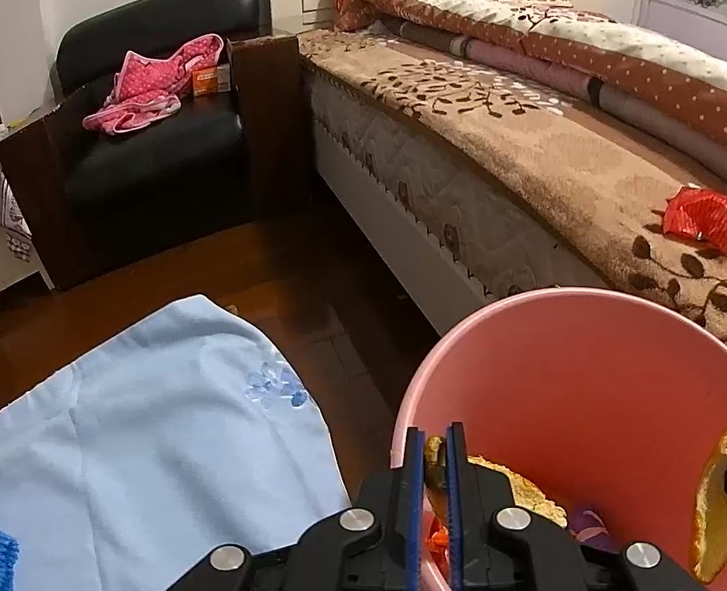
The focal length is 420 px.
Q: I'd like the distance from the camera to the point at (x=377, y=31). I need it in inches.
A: 45.2 in.
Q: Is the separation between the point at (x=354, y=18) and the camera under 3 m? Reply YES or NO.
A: YES.
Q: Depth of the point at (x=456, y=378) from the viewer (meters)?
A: 0.207 m.
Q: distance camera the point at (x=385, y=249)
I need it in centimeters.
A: 88.9 cm.
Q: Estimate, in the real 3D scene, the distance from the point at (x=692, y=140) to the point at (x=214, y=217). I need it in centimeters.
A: 116.8 cm.
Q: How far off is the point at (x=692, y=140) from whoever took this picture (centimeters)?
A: 39.0 cm.
